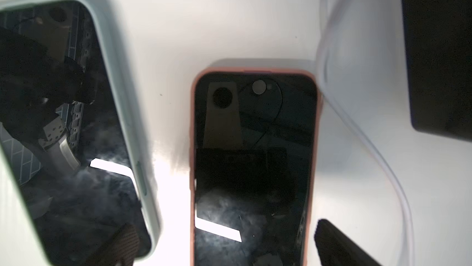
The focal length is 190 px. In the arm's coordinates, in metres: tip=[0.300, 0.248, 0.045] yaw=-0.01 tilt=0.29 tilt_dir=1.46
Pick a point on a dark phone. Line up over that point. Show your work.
Dark phone: at (256, 112)
Spot straight below the gripper: (219, 200)
Error right in the picture ≈ 0.020 m
Error up in the picture ≈ 0.051 m
Picture right, in the arm's axes = (cos(yaw), sin(yaw)) = (cos(-0.01), sin(-0.01)) = (1.000, -0.010)
Picture up, in the arm's axes = (-sin(yaw), cos(yaw)) = (0.010, 1.000)
Move = error right × picture right + error up × picture up = 0.020 × (1.000, -0.010) + 0.051 × (0.010, 1.000) = (0.021, 0.051) m
Target = tip + move = (0.300, 0.248) + (0.021, 0.051) = (0.321, 0.299) m
Distance to move = √(0.021² + 0.051²) = 0.055 m
Already lined up (within 0.02 m)? 0.055 ≥ 0.02, so no
